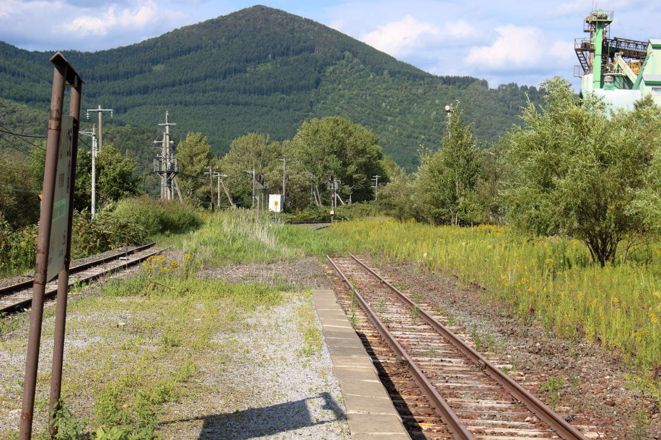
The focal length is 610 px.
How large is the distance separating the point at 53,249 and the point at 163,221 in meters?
33.9

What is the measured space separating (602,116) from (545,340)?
797 cm

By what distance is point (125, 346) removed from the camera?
344 inches

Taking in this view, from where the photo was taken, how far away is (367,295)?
15117mm

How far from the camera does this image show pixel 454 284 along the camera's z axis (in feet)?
54.1

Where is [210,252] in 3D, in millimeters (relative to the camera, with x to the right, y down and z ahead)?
(-4401, 1178, 22359)

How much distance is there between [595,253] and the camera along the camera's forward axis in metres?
17.2

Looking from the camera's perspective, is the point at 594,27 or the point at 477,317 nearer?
the point at 477,317

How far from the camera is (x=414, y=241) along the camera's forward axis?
27.4 metres

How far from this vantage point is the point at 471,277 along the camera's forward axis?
1644cm

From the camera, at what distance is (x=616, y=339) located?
28.9ft

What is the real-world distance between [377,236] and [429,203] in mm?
7314

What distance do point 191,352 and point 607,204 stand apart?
35.6ft

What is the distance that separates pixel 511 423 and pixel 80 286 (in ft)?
39.8

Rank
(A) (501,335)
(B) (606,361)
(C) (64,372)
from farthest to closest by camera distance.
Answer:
1. (A) (501,335)
2. (B) (606,361)
3. (C) (64,372)

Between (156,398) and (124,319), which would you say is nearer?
(156,398)

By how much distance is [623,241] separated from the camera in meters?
18.2

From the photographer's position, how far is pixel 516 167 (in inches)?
740

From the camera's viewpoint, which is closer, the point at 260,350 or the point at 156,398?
the point at 156,398

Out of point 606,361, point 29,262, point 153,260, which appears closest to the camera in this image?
point 606,361

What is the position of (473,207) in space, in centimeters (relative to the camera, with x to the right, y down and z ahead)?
(782, -68, 3334)

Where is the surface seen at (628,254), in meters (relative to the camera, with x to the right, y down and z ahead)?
(8.25, 0.95, 16.94)

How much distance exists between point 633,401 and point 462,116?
2946cm
